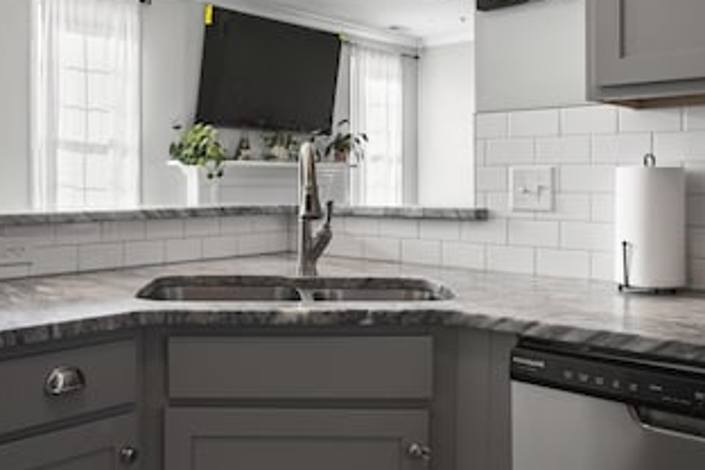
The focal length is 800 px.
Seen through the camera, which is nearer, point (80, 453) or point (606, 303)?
point (80, 453)

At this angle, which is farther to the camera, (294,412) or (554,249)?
(554,249)

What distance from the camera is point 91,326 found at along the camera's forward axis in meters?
1.44

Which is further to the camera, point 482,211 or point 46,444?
point 482,211

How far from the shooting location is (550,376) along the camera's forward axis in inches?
57.4

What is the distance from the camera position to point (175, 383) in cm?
156

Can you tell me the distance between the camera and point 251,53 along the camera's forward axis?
6.43 m

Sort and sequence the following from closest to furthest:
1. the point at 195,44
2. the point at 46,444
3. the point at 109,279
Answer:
the point at 46,444 → the point at 109,279 → the point at 195,44

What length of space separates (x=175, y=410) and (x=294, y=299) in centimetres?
62

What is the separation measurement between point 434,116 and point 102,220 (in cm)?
655

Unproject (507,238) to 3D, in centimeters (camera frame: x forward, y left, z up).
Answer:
(224, -42, -1)

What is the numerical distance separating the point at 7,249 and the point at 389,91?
653 centimetres

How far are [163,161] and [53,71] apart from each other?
1129mm

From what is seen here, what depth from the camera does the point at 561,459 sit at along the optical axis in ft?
4.75

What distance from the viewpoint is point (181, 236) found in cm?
236

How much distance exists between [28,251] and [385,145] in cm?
637

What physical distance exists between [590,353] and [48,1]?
4796 millimetres

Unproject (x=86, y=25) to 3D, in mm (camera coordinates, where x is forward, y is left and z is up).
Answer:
(5386, 1861, 1464)

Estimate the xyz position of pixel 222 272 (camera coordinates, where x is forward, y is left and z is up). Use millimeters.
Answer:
(2188, 362, -102)

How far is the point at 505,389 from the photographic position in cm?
155

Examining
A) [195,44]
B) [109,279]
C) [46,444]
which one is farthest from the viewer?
[195,44]

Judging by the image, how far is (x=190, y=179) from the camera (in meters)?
6.03

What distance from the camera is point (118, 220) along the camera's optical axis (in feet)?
7.16
